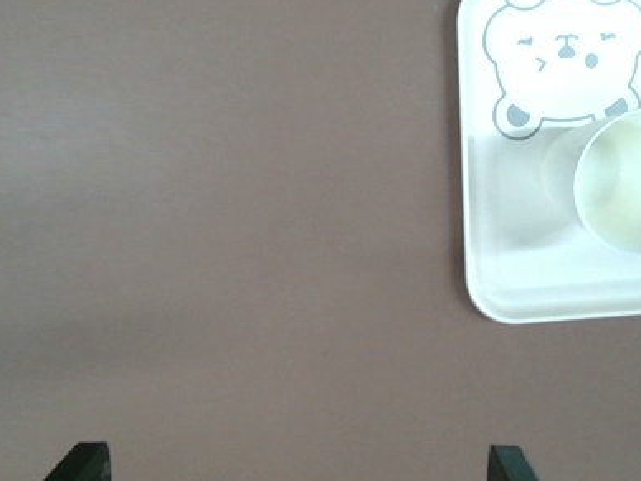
From the lens, the spot at 384,257 is about 415 millimeters away.
The range from the camera to the spot at 417,461 is 440 millimeters.
From the lens, the spot at 304,415 is about 435 millimeters away.
The spot at 334,233 has a depth from the camera of 413 millimeters.
The distance from the camera to the spot at 76,204 is 412 millimeters.
The estimated depth of the spot at 588,106 from the camera is 394 millimeters.
